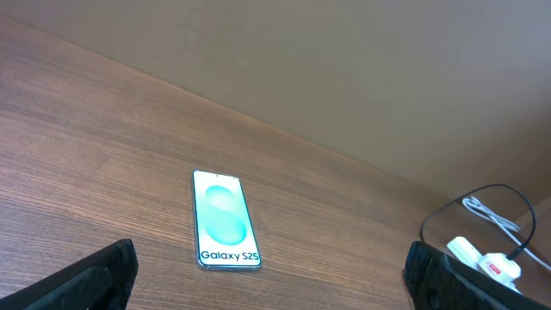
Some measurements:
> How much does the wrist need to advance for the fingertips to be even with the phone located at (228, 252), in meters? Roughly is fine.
0.15
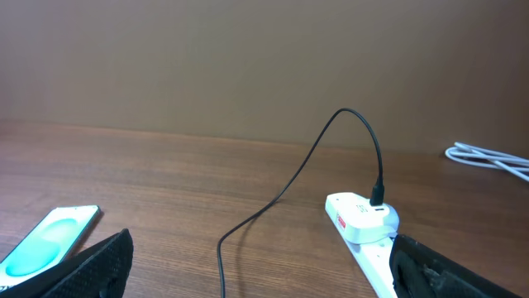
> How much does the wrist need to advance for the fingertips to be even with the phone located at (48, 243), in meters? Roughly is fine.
0.18
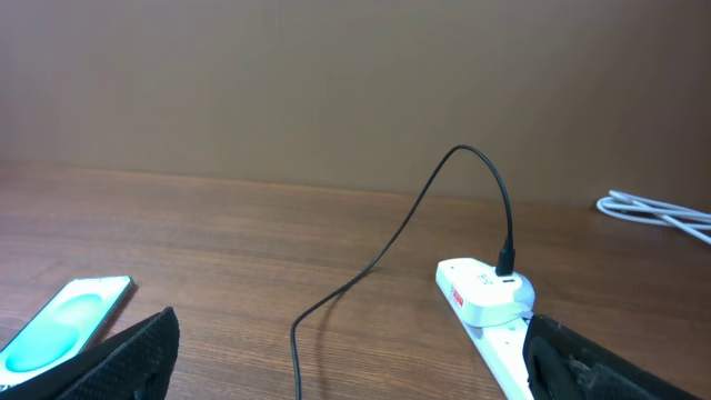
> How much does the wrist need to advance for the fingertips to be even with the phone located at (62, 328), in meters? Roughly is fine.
0.17
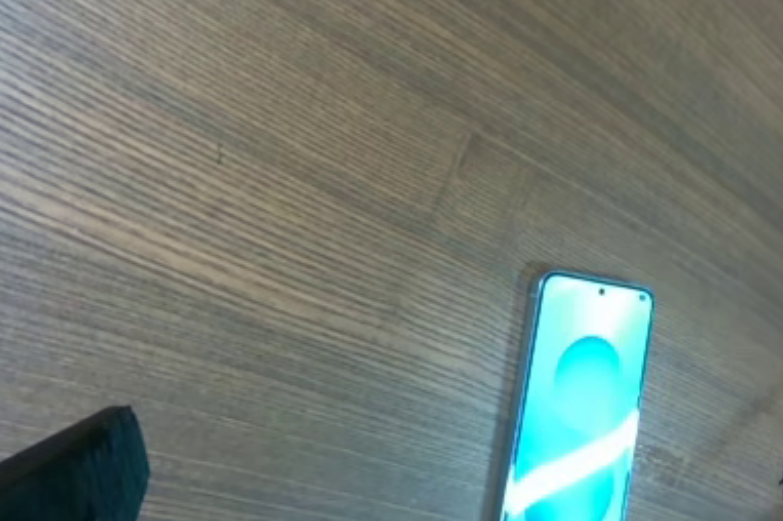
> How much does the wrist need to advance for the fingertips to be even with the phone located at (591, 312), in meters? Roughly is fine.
0.18
